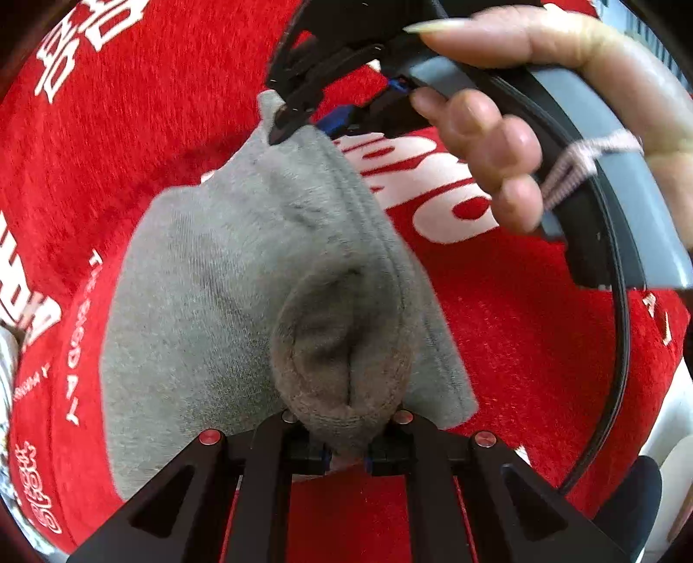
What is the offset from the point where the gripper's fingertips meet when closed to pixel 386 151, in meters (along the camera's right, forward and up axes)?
(0.044, 0.145, 0.202)

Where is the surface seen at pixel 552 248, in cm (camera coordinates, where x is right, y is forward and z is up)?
(17.0, 17.4, 3.9)

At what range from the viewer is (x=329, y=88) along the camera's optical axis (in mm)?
243

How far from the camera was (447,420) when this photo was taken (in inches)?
4.13

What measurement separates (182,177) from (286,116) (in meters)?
0.24

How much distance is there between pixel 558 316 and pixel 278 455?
0.19 metres

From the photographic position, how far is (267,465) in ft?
0.19

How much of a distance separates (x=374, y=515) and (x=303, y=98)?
221 millimetres

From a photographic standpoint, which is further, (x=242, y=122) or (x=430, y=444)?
(x=242, y=122)

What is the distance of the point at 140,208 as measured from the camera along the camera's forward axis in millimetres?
272

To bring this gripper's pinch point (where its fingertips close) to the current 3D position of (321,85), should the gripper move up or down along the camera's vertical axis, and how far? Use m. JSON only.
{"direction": "up", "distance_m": 0.134}

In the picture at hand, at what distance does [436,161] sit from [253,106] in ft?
0.69

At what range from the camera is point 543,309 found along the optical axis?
0.15 meters

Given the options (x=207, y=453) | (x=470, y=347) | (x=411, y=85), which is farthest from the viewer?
(x=470, y=347)

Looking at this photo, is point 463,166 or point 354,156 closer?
point 463,166

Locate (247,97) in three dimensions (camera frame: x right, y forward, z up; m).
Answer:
(-0.111, 0.217, 0.217)

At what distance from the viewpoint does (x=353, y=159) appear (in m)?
0.27

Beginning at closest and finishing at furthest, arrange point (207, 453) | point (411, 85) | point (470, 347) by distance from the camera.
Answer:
point (207, 453) → point (411, 85) → point (470, 347)

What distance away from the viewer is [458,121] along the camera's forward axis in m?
0.07

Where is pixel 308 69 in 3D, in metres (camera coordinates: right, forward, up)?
(-0.018, 0.088, 0.103)

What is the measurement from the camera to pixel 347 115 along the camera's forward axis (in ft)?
0.49

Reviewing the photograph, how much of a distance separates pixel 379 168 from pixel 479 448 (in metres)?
0.26

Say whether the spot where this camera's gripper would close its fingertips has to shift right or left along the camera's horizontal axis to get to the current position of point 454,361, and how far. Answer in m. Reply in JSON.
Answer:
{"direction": "right", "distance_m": 0.048}

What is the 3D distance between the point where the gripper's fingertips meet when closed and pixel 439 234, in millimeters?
127

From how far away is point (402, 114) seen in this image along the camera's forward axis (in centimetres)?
12.8

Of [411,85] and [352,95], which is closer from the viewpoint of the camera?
[411,85]

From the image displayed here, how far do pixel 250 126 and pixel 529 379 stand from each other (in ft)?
1.16
